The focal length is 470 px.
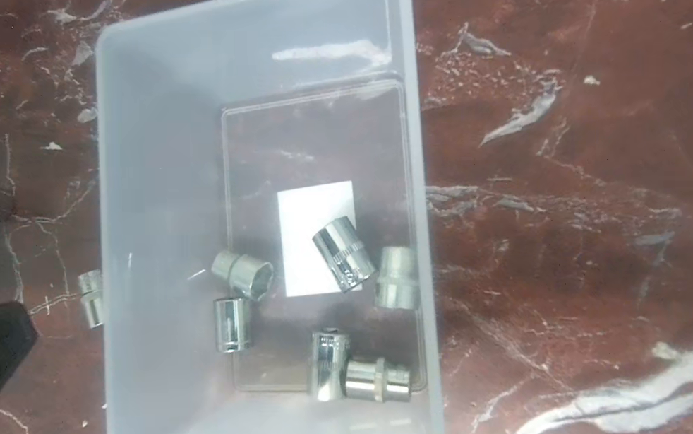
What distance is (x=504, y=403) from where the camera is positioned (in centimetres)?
19.4

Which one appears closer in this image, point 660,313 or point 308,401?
point 660,313

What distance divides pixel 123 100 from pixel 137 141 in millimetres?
14

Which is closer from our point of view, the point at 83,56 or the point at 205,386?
the point at 205,386

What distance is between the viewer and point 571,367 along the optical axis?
19.0 cm

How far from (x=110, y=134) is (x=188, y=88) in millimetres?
51

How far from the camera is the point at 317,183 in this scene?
217mm

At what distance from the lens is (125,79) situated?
0.172 meters

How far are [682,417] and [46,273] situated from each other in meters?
0.299

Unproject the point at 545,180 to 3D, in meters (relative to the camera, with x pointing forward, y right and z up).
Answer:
(0.196, 0.081, 0.014)

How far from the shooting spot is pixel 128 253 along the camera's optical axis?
0.166 metres

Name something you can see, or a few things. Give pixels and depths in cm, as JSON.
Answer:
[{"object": "white label", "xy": [317, 208], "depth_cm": 21.6}]

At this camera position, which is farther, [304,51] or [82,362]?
[82,362]

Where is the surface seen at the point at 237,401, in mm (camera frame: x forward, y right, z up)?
(216, -50, -79)

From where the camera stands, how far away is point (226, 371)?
21.8 centimetres

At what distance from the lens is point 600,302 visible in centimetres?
18.9

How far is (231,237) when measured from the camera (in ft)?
0.741

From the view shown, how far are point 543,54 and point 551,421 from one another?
138mm
